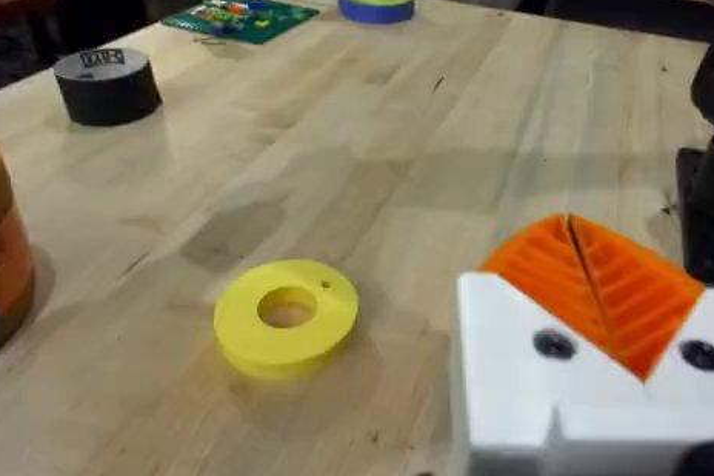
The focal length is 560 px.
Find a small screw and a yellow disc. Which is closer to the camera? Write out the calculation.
Small screw: pixel (553, 344), depth ≈ 11.6 cm
Yellow disc: pixel (286, 307), depth ≈ 37.1 cm
Compare the depths: 11.6 < 37.1
Closer to the camera: small screw
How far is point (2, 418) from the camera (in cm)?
29.9
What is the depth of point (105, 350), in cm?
33.8
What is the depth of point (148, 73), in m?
0.569
